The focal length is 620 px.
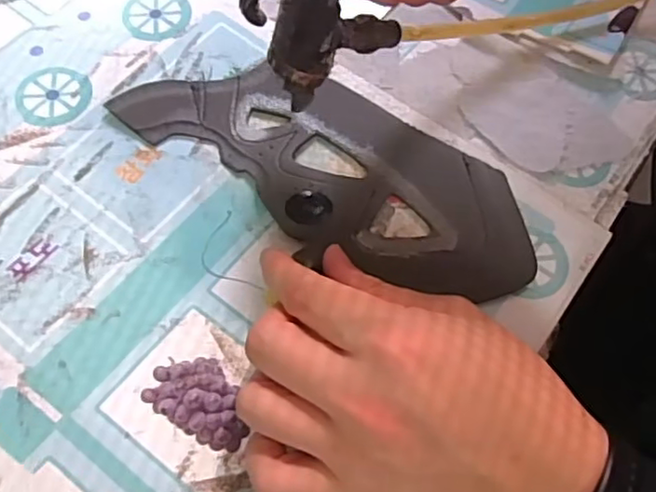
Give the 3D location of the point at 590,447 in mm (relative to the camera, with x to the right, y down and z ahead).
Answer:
(100, 77, 234)

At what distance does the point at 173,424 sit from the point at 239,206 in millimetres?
112

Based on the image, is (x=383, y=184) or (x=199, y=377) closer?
(x=199, y=377)

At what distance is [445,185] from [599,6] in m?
0.159

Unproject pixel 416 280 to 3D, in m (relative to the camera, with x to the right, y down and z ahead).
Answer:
(0.044, 0.017, 0.305)

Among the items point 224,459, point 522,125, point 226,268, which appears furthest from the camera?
point 522,125

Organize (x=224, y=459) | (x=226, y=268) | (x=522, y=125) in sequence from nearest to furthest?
(x=224, y=459), (x=226, y=268), (x=522, y=125)

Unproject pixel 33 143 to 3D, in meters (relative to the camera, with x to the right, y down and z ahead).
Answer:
(-0.157, -0.054, 0.338)

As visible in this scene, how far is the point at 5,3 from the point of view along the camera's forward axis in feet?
1.249

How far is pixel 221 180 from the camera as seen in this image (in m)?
0.331

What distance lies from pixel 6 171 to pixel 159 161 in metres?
0.078

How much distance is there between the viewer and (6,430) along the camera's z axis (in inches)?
10.75

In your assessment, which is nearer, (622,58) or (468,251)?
(468,251)

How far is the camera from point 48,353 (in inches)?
11.39

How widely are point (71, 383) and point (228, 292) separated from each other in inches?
3.16

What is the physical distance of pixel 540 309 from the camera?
0.992 ft

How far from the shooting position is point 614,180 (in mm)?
338

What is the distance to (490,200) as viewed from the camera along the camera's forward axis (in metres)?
0.324

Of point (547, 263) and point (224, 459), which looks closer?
point (224, 459)

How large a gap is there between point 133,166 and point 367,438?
19.3 centimetres

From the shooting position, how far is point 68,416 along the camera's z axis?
27.6 cm

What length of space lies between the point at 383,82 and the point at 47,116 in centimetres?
18.8

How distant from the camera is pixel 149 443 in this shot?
0.272 m
